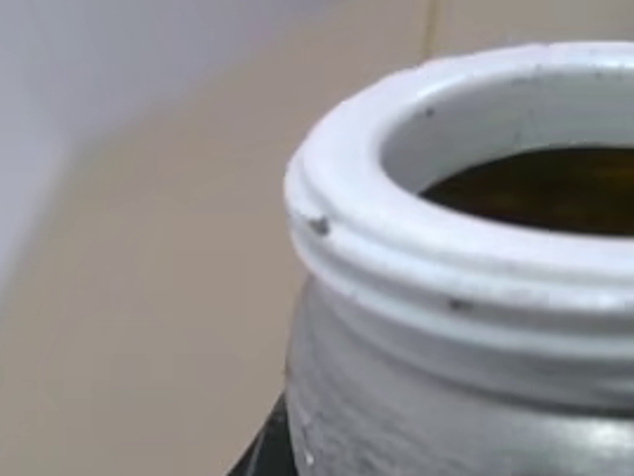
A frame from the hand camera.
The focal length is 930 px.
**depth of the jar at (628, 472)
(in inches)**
2.0 in.

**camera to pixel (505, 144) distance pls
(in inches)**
2.7 in.

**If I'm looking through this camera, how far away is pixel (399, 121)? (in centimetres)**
6.4 cm.

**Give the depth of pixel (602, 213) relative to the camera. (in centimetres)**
7.0 cm.

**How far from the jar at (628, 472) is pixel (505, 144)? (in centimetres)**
2.7 cm.

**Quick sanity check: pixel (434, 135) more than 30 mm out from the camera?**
Yes.

